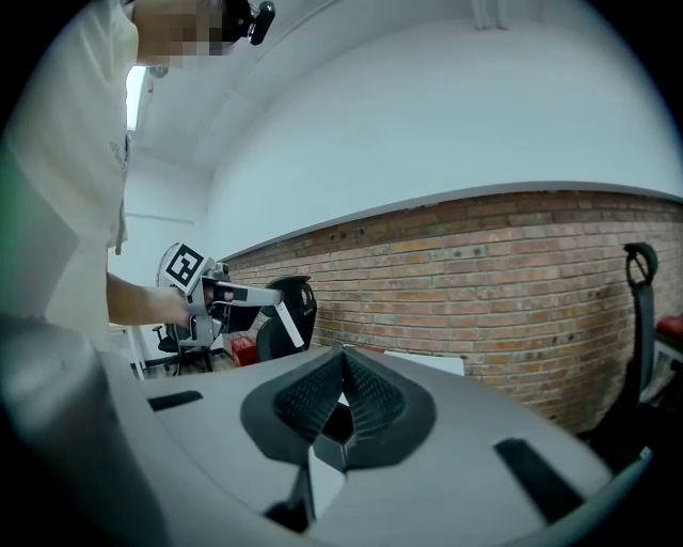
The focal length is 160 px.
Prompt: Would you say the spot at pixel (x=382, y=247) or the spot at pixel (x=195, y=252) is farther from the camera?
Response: spot at pixel (x=382, y=247)

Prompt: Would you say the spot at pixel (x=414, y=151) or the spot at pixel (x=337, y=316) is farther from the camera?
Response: spot at pixel (x=337, y=316)

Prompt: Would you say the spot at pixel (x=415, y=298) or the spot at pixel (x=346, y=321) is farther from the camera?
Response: spot at pixel (x=346, y=321)

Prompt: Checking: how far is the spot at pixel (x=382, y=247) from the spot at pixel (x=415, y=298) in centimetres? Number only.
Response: 29.1

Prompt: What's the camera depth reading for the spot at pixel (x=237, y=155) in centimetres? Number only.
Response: 158.4

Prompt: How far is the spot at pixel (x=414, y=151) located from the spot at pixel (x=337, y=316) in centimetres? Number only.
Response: 91.4

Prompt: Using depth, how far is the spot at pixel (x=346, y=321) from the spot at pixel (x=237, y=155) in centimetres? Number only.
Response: 233.4

